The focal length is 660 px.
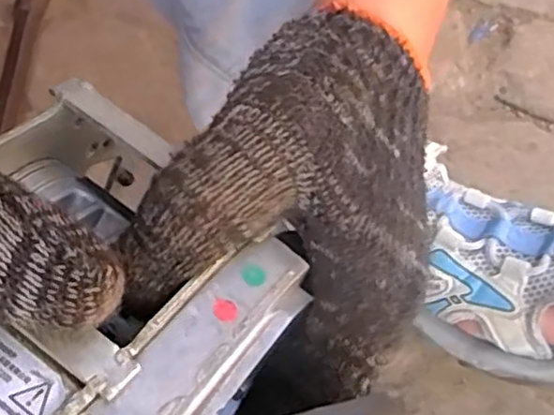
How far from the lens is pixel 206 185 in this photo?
0.147 metres

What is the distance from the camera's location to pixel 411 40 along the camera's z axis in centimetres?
20.2

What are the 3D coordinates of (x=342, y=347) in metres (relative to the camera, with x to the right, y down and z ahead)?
(0.018, 0.038, 0.178)

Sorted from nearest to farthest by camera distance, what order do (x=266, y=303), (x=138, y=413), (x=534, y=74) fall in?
(x=138, y=413)
(x=266, y=303)
(x=534, y=74)

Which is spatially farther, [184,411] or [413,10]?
[413,10]

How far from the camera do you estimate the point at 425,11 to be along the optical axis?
20.4 cm

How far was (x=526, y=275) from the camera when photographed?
332 mm

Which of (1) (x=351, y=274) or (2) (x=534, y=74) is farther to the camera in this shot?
(2) (x=534, y=74)

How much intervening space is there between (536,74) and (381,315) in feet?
1.554

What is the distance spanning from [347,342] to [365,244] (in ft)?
0.089

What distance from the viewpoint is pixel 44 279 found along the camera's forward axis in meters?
0.126

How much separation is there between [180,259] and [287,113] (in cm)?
4.4

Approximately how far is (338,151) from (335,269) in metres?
0.031

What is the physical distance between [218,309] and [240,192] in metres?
0.028

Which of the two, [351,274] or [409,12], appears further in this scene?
[409,12]

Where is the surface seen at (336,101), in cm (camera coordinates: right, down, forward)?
(1.6, -2.7, 17.4)

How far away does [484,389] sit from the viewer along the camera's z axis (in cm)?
45.2

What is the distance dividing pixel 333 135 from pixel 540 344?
217 mm

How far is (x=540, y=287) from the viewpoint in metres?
0.327

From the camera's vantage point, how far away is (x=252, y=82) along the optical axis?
0.557 ft

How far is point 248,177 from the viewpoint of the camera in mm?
152

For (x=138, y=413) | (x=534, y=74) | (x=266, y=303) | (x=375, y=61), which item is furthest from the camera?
(x=534, y=74)

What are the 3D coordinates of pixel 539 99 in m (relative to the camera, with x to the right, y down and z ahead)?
(0.223, -0.091, 0.571)
